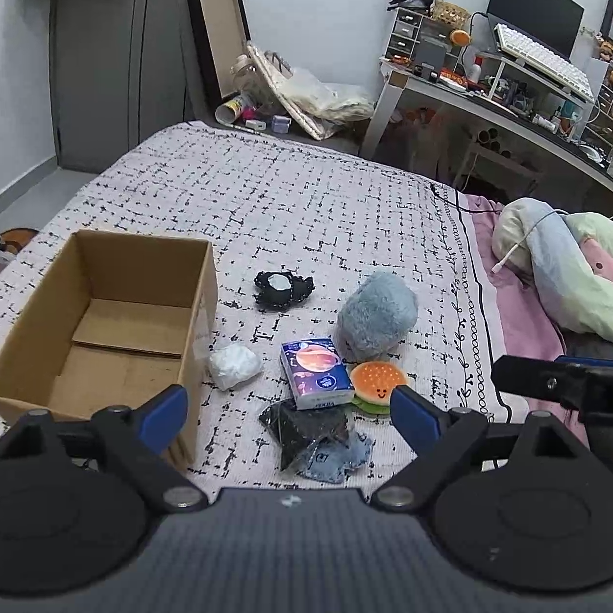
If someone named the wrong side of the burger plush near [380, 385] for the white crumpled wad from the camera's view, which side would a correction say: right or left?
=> left
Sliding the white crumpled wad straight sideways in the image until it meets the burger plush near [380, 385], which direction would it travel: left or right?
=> right
